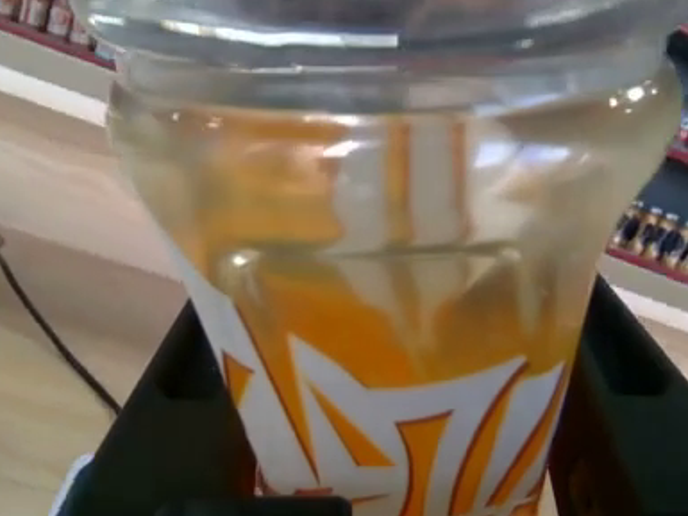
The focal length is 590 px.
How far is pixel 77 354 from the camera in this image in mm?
429

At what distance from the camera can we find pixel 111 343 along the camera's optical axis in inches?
17.88

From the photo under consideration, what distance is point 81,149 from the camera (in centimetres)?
52.3

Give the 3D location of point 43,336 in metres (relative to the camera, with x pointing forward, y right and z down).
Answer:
(0.427, -0.219, 0.057)

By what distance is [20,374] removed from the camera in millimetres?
386

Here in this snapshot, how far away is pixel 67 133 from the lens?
1.690 feet

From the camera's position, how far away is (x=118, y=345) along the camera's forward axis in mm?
455

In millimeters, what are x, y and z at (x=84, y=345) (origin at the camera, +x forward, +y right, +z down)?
(440, -195, 66)

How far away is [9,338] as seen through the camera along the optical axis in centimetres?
41.4

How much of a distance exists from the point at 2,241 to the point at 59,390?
211 mm

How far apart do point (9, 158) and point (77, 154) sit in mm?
61

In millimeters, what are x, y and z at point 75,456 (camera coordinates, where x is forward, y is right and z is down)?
(348, -159, 118)

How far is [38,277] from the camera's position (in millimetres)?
495

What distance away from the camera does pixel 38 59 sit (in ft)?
1.631

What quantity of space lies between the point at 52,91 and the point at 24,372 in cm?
21.4
